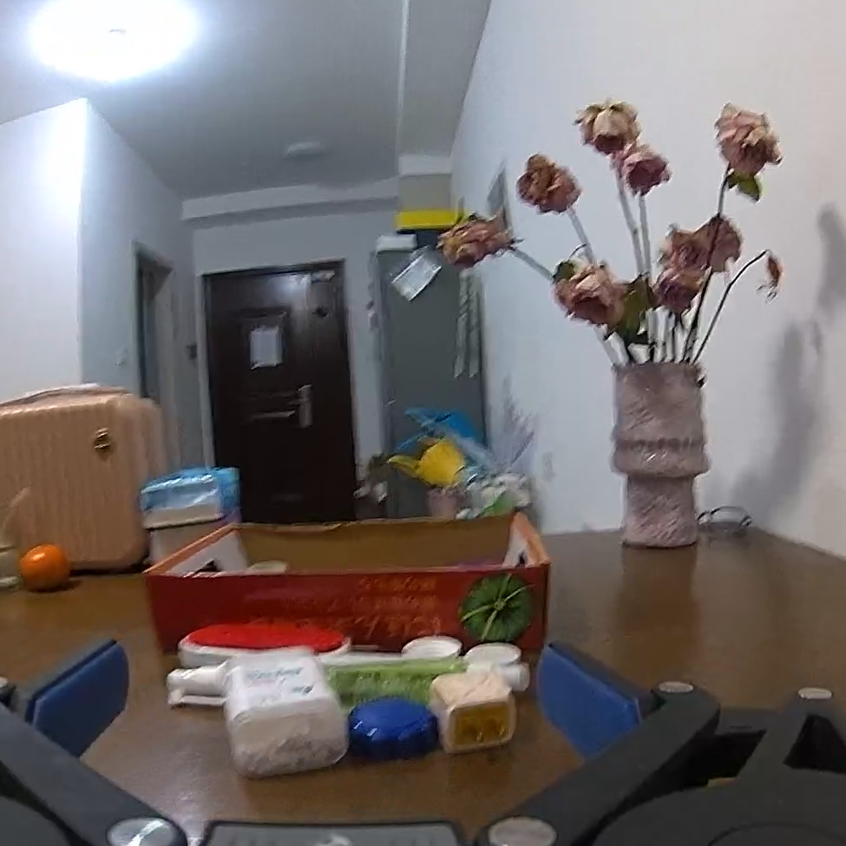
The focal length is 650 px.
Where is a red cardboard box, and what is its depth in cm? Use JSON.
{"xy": [470, 579], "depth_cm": 48.0}
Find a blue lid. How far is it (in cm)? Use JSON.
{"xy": [383, 727], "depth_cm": 34.8}
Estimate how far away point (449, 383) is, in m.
3.35
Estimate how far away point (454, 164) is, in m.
3.55
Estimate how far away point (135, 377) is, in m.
3.75
